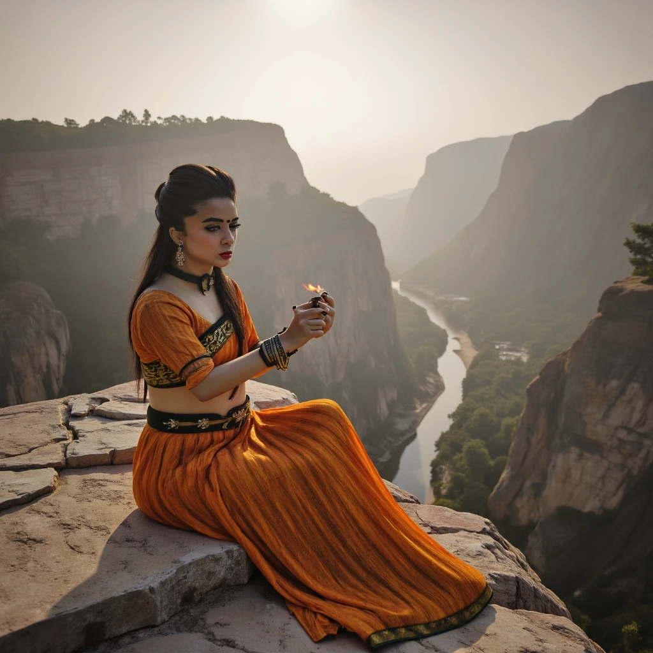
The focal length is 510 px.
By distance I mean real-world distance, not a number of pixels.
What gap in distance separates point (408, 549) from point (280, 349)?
1254 millimetres

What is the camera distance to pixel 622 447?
19516 millimetres

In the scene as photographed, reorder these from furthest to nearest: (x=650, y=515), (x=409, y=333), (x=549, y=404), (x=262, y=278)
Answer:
1. (x=409, y=333)
2. (x=262, y=278)
3. (x=549, y=404)
4. (x=650, y=515)

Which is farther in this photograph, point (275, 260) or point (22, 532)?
point (275, 260)

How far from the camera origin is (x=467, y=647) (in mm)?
2330

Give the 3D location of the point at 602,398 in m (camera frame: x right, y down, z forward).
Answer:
(10.83, 2.84, 19.86)

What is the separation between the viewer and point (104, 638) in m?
2.21

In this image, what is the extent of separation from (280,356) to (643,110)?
8572cm

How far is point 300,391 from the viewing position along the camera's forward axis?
40.0 metres

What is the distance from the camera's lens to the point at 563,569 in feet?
66.6

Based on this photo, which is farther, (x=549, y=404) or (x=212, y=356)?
(x=549, y=404)

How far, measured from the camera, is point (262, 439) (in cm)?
300

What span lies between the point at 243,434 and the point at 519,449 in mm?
23134

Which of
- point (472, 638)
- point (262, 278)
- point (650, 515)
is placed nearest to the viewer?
point (472, 638)

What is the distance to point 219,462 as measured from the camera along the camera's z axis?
8.68 feet

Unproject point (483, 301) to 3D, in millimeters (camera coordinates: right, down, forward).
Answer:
(23800, -3829, 76875)

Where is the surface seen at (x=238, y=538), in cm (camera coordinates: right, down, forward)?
(-44, 107, 256)

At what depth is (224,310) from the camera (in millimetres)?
3014

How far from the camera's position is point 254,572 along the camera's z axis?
8.93 ft

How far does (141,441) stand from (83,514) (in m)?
0.55

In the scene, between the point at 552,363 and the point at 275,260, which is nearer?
the point at 552,363

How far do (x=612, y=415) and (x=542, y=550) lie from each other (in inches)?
247

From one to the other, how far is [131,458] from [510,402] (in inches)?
1394
